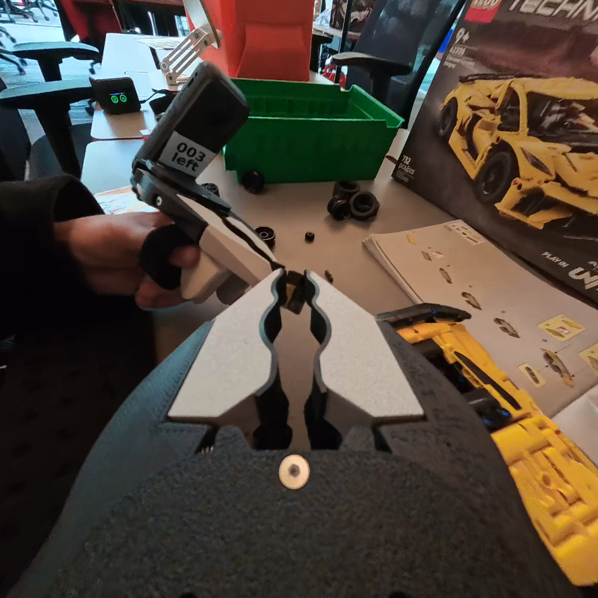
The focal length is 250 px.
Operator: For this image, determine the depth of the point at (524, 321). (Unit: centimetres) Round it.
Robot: approx. 28 centimeters
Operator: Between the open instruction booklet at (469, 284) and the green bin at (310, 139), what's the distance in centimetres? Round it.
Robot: approx. 31 centimeters
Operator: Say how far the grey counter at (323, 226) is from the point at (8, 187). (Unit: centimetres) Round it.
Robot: approx. 32 centimeters
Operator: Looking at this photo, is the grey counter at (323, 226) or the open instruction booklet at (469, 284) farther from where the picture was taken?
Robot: the grey counter
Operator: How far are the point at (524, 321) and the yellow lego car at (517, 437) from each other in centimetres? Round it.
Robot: approx. 19 centimeters
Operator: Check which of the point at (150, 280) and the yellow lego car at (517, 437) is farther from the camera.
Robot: the point at (150, 280)
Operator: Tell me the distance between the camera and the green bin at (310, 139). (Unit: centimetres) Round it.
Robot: approx. 39 centimeters
